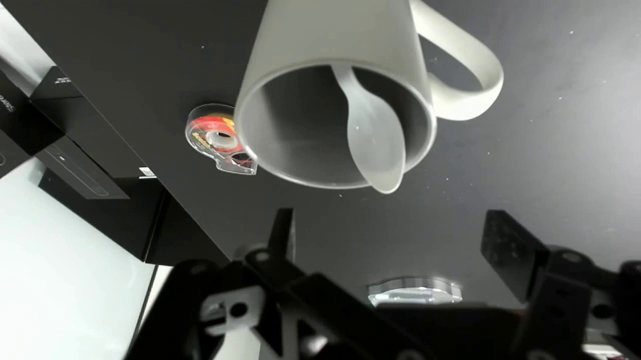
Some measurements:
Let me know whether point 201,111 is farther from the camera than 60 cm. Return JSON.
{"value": false}
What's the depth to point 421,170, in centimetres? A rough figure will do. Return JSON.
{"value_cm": 40}
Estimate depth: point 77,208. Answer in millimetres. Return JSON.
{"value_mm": 836}
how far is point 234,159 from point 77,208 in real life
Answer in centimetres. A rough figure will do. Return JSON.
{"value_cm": 66}
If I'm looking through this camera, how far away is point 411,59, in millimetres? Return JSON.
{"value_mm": 139}
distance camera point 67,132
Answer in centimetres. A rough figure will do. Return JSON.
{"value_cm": 59}
